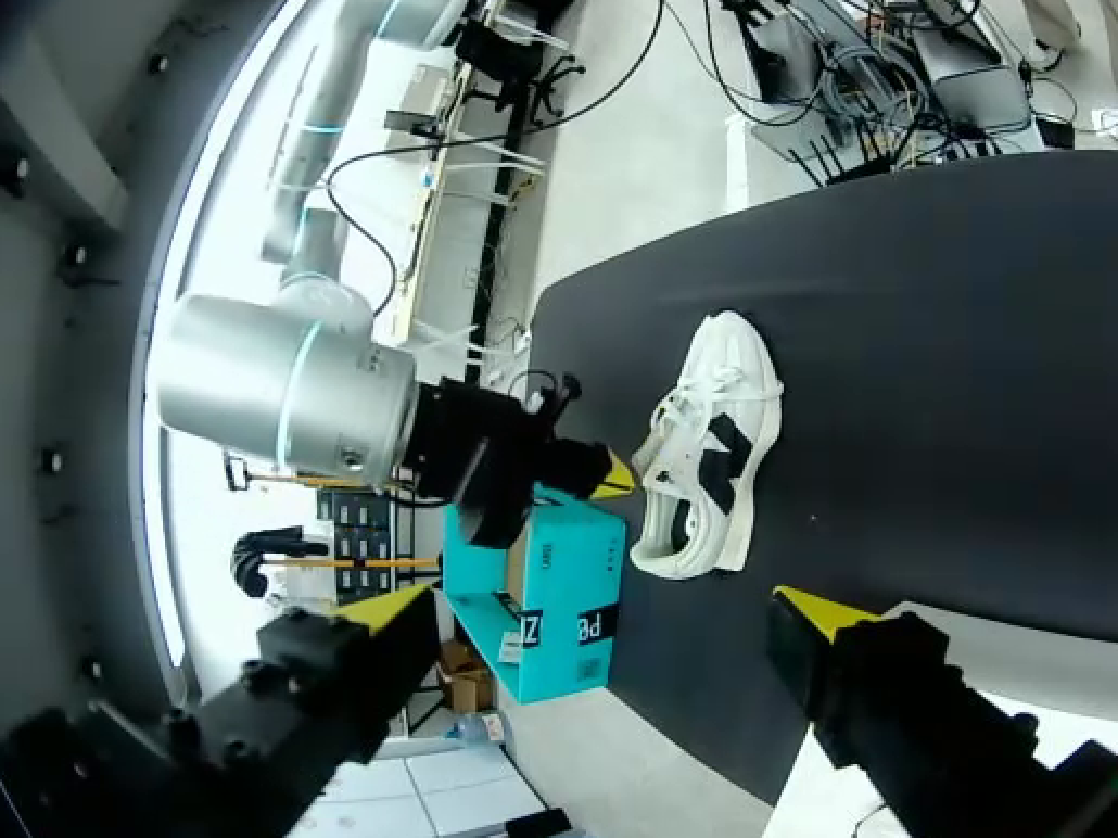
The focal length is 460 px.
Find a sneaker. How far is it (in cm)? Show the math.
Location: (713, 428)
Edge pixels: (671, 577), (739, 315)
Span in pixels = sqrt((739 - 671)**2 + (577 - 315)**2) = 271 px
Physical span ~ 28.0 cm
Distance from the camera = focal length * physical span / span in pixels = 460 * 28.0 / 271 = 47.5 cm
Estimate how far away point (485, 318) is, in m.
3.500
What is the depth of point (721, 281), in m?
0.525
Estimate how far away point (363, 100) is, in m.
2.614
